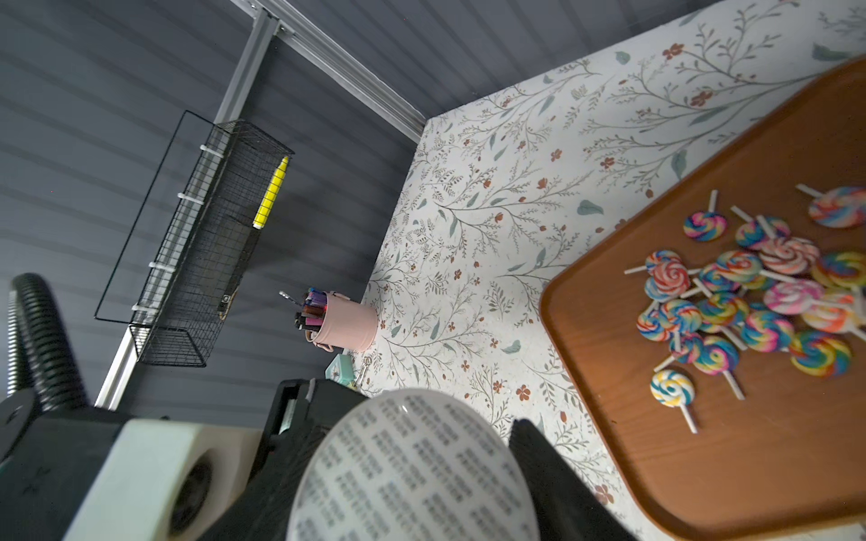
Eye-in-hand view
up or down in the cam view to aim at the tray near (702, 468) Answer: Down.
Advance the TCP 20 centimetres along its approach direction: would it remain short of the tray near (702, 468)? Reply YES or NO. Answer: NO.
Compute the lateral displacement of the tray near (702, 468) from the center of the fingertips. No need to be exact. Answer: Right: 20 centimetres.
